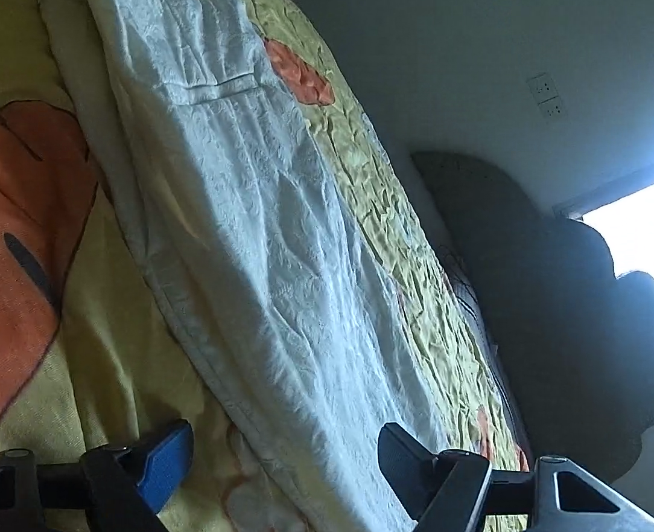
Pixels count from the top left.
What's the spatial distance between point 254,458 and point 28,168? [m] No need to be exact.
Roughly 0.13 metres.
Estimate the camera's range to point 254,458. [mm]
It's 157 millimetres away.
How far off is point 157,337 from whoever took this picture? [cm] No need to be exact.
14 centimetres or so.
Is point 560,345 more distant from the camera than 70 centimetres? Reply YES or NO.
YES
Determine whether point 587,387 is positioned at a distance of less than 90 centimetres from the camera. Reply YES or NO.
NO
